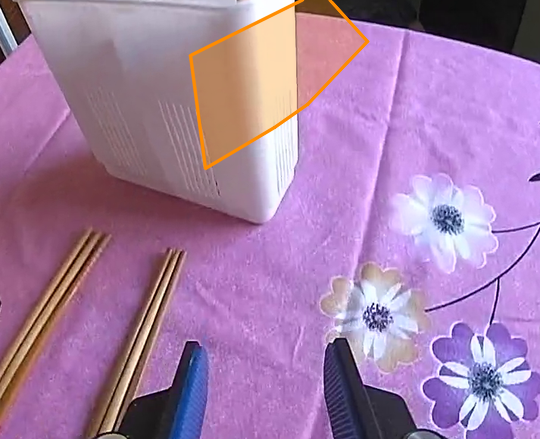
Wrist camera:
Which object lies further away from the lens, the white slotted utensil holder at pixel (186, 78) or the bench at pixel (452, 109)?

the bench

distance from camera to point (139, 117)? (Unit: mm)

around 246 mm

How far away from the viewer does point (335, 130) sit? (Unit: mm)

around 336 mm

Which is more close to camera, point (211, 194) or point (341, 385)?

point (341, 385)

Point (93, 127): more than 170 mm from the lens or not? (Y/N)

Y

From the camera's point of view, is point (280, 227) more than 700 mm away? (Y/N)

N

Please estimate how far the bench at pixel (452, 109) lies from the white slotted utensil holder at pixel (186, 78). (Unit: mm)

around 232 mm

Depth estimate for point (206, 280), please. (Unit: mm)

around 274 mm

